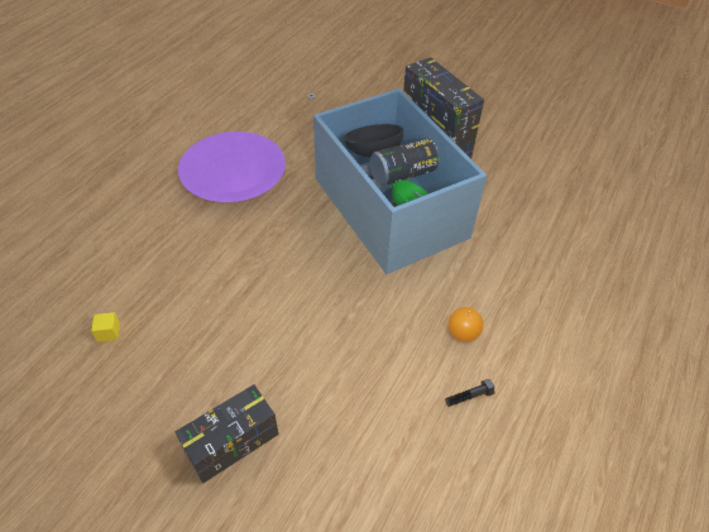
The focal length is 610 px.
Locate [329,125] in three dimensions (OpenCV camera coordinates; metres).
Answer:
(-0.050, -0.282, 1.213)

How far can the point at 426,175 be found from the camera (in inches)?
49.86

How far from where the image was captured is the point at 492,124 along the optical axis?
1.45m

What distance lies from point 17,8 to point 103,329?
4.034ft

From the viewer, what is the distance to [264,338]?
1059mm

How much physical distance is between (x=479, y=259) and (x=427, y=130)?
0.28 m

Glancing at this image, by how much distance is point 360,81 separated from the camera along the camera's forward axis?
1.55 metres

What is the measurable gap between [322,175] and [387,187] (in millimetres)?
138

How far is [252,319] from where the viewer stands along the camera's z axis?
1083 mm

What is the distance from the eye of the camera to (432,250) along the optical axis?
1.18 m

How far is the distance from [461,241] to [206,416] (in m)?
0.60

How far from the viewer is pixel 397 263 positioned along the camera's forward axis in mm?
1143

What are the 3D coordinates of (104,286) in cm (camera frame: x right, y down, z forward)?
(-45.9, 3.7, 112.3)

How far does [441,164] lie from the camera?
3.923 ft

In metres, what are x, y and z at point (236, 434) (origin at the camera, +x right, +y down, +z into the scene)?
(-0.167, 0.240, 0.870)

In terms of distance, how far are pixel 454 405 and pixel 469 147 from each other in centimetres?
54.5

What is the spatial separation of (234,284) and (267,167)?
1.050ft

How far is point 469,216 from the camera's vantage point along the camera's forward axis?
45.43 inches
